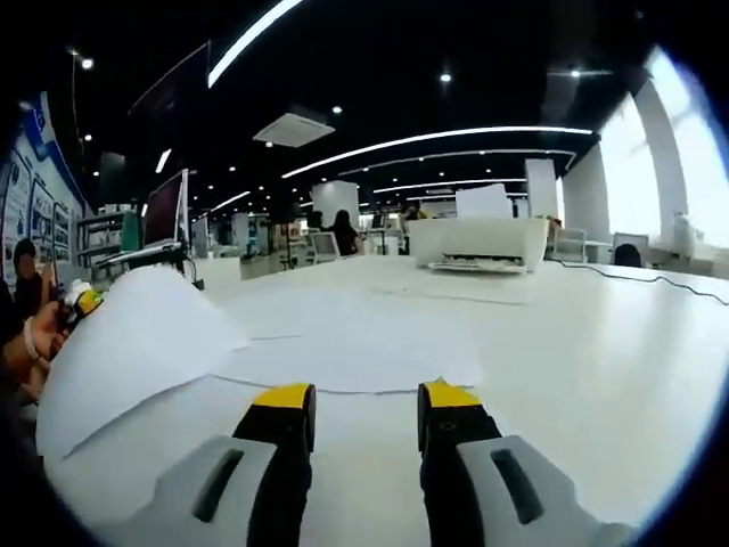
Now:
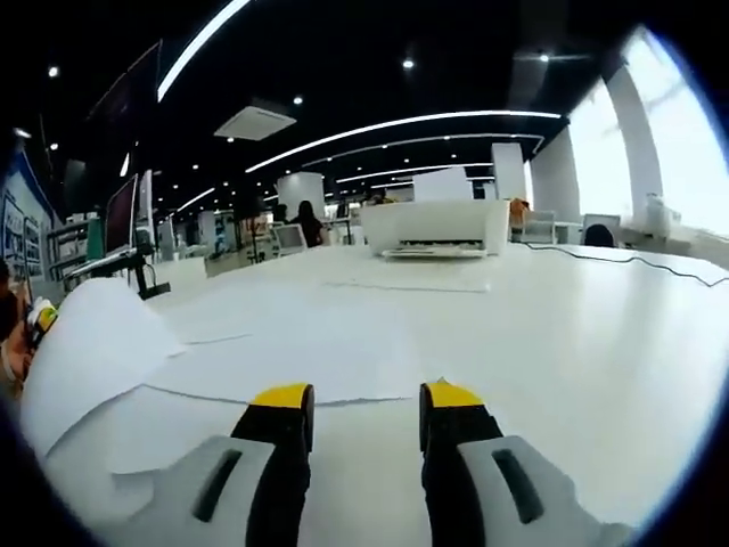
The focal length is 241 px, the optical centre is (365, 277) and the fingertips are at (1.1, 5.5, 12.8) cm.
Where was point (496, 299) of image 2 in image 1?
[528, 313]
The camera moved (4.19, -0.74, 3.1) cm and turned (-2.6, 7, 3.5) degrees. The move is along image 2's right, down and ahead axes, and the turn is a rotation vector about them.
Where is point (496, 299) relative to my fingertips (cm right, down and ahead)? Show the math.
Match in image 1: (528, 313)
Lens distortion: too large to triangulate
Depth by eye ≈ 28.6 cm
Right of the camera ≈ 17.4 cm
Down from the camera ≈ 2.9 cm
From the fingertips = (right, down, depth) − fingertips = (17.4, 2.9, 28.6) − (1.1, 5.5, 12.8) = (16.3, -2.6, 15.8) cm
Between the fingers? no
